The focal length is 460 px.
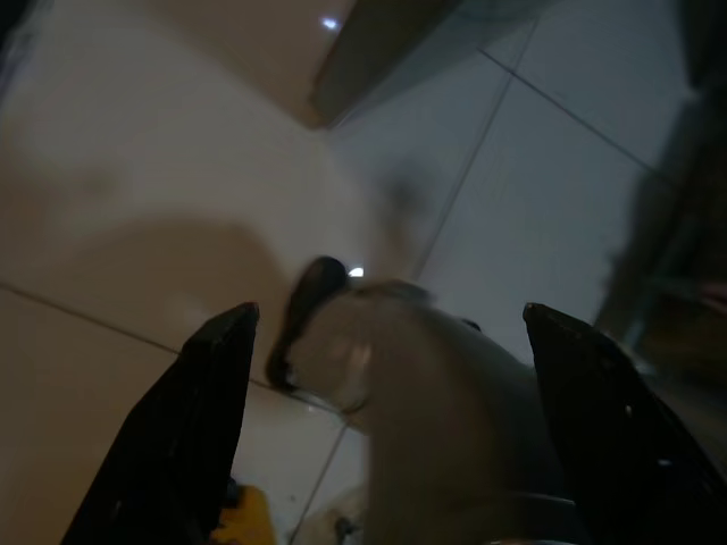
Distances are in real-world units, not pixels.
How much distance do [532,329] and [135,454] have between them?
9.0cm

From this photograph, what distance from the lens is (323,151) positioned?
605 mm

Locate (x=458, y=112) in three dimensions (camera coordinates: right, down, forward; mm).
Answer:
(133, -234, 656)

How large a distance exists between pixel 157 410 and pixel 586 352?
0.08 m

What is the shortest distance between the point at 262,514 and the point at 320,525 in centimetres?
10.0

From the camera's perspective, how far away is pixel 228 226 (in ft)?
1.88

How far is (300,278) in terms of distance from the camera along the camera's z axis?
1.970 feet

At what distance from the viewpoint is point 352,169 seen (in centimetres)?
61.6

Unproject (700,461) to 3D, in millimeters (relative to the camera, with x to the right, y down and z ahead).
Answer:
(50, 28, 67)

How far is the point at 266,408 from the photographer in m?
0.60

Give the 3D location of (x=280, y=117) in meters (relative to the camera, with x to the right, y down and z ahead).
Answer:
(-0.112, -0.204, 0.586)

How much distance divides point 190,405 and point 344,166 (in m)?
0.56

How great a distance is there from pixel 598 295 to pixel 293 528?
1.941 ft

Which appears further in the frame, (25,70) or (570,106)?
(570,106)

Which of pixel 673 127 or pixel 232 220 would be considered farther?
pixel 673 127

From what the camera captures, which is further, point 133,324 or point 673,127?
point 673,127

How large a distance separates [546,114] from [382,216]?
1.021 feet

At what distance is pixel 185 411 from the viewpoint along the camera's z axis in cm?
7.3

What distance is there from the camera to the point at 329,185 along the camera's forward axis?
0.61 metres

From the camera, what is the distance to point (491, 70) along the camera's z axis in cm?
66.7

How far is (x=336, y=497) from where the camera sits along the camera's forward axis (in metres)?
0.63
